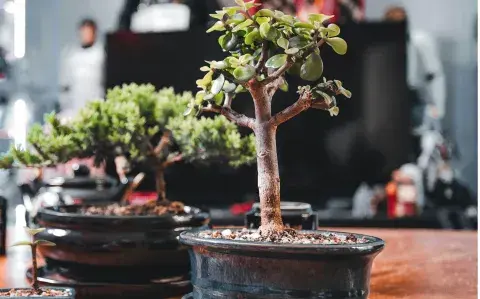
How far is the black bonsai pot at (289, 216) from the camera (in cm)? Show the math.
Opposite edges: (245, 214), (317, 216)
Real span ~ 13.6 cm
Apparent span = sqrt((317 - 245)**2 + (216 - 214)**2) = 72 px
Focal length ~ 640 px
Distance = focal length * real span / apparent span = 640 * 13.6 / 72 = 120.9 cm
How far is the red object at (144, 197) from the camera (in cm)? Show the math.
Opposite edges: (129, 197), (157, 197)
Real span ~ 17.7 cm
Apparent span = 157 - 129 = 28 px
Distance = focal length * real span / apparent span = 640 * 17.7 / 28 = 404.6 cm
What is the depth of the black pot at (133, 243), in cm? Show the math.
Opposite edges: (35, 221), (206, 222)
Real span ~ 27.4 cm
Apparent span = sqrt((206 - 35)**2 + (222 - 221)**2) = 171 px
Distance = focal length * real span / apparent span = 640 * 27.4 / 171 = 102.5 cm
